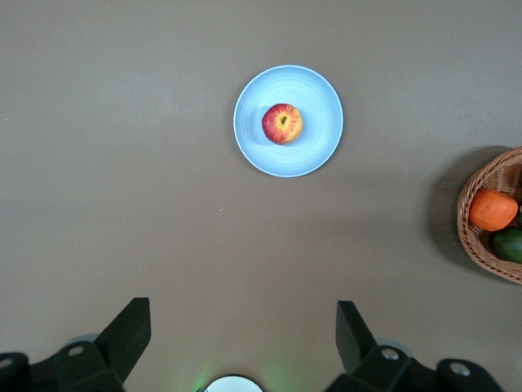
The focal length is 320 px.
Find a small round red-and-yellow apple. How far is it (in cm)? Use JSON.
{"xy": [281, 122], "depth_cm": 53.7}
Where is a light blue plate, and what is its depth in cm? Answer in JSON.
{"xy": [298, 86], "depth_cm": 57.8}
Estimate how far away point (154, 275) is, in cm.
67.6
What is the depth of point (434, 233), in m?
0.638
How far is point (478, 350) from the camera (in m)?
0.688
